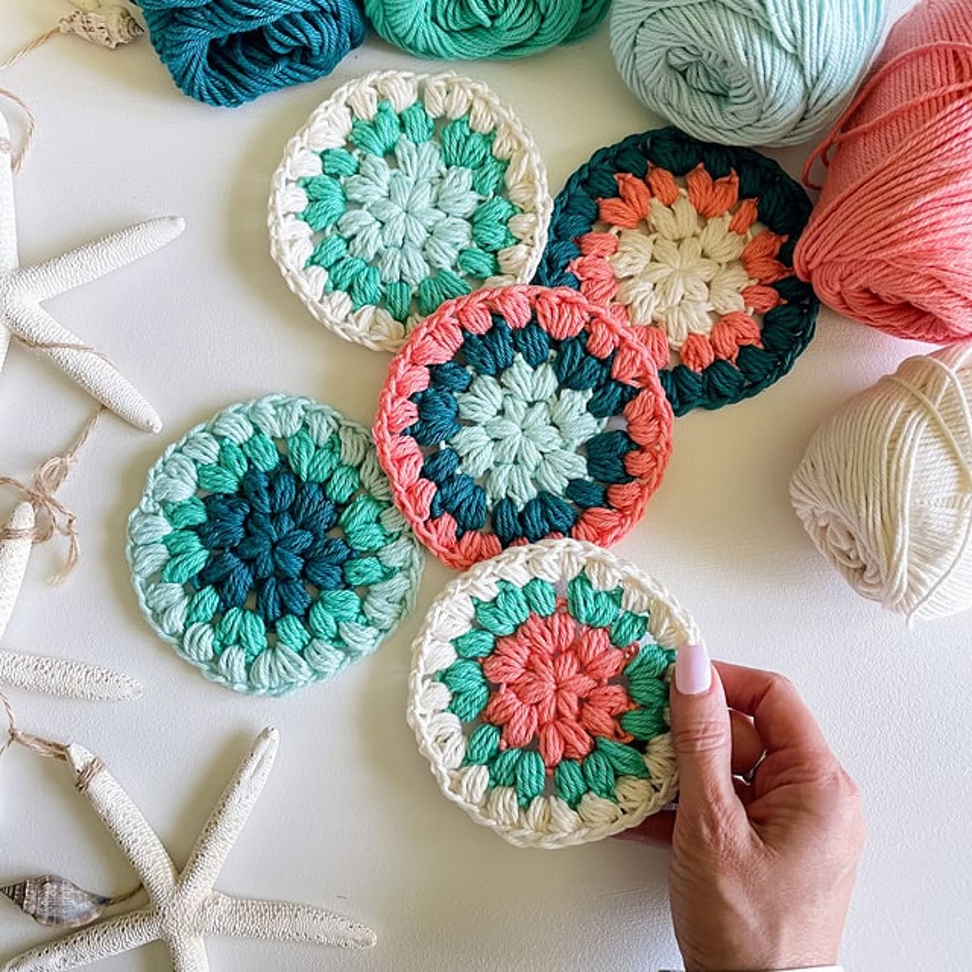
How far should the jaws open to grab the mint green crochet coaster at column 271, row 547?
Just about 10.7 cm.

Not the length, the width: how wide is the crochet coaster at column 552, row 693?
10.9 cm wide.

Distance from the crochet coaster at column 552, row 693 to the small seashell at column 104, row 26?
Straight line: 30.4 cm.

